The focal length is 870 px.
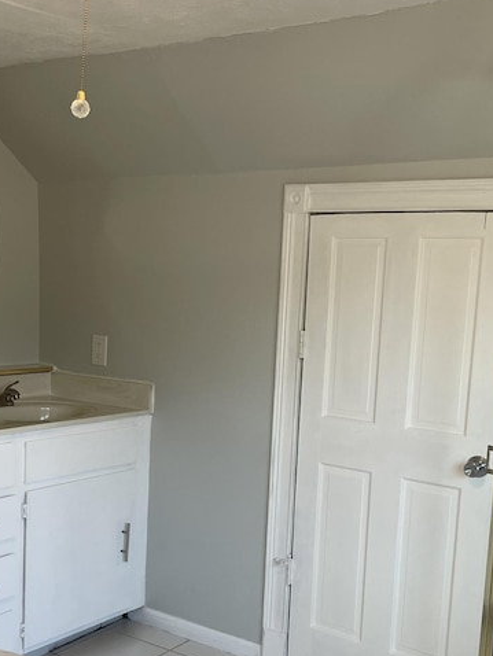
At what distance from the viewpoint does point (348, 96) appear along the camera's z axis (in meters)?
2.65

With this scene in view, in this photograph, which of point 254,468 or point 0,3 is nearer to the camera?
point 0,3

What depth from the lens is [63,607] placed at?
3.01m

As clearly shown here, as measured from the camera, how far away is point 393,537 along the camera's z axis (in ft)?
9.32

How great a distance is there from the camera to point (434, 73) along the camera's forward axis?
8.04 ft

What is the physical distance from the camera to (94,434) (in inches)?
122

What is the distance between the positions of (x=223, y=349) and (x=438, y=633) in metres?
1.21

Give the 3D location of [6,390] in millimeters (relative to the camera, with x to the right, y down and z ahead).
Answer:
(-934, 241, 3323)

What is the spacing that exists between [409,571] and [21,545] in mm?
1288

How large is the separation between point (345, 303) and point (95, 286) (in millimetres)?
1078

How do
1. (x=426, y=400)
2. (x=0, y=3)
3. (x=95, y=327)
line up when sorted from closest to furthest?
(x=0, y=3)
(x=426, y=400)
(x=95, y=327)

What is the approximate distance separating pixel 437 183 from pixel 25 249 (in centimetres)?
170

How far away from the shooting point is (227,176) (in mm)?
3130

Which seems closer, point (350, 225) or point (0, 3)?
point (0, 3)

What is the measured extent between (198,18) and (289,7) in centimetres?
25

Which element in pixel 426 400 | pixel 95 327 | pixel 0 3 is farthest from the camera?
pixel 95 327

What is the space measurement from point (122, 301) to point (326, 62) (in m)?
1.26

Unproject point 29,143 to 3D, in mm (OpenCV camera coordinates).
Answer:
(-834, -704, 3379)

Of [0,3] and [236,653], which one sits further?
[236,653]

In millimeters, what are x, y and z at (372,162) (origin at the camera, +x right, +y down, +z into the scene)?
(392, -513, 2852)

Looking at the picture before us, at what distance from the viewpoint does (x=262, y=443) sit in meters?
3.08

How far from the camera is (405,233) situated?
280 cm

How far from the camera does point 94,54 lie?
280 cm
